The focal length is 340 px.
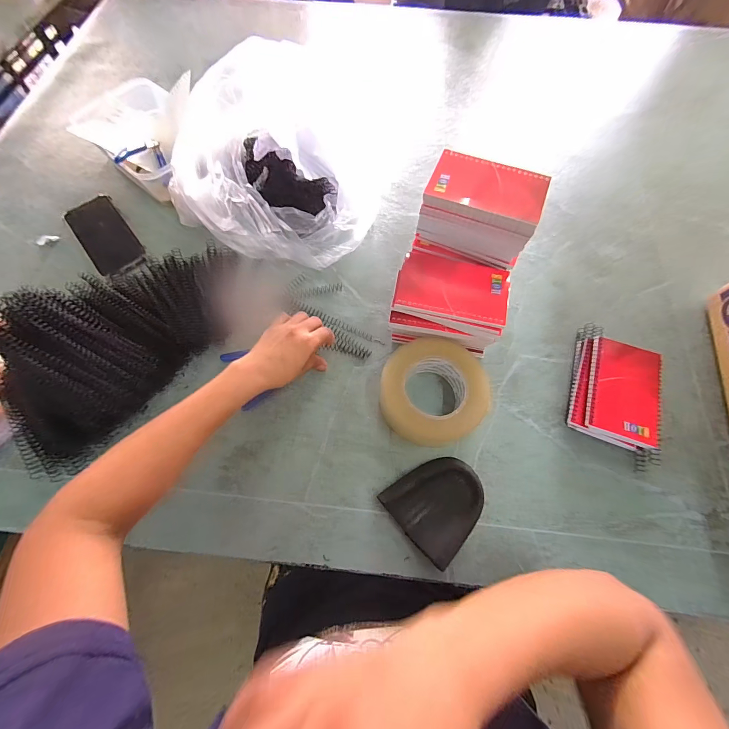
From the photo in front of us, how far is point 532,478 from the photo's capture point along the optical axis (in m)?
0.421

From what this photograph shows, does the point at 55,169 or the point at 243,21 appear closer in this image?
the point at 55,169

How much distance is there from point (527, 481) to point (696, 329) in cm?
35.4

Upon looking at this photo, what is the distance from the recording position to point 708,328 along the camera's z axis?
1.628 feet

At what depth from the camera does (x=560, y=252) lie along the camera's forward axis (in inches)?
21.71

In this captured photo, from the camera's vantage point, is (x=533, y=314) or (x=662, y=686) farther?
(x=533, y=314)

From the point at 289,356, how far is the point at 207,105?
347mm

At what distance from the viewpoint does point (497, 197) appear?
0.382 metres

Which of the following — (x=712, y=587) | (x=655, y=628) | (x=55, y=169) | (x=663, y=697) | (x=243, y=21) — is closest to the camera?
(x=663, y=697)

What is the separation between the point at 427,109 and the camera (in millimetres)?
1406

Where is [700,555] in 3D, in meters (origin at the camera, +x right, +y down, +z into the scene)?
(0.385, 0.218, 0.386)

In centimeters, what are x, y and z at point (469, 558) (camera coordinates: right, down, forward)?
(12.1, 22.3, 38.9)

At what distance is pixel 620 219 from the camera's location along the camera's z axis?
0.562 m

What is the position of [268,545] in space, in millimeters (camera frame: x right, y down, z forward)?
(-114, 215, 400)

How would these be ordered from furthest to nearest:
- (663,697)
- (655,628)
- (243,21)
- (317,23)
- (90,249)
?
(317,23)
(243,21)
(90,249)
(655,628)
(663,697)

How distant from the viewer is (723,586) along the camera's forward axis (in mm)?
383

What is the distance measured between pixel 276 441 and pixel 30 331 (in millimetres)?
296

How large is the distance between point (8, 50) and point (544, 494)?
191.9cm

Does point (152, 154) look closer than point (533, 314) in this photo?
No

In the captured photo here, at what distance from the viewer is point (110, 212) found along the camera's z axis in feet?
1.889

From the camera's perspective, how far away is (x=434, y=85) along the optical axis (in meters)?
1.350

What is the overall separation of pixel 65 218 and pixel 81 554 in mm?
576

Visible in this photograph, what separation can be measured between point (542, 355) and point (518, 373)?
50 millimetres
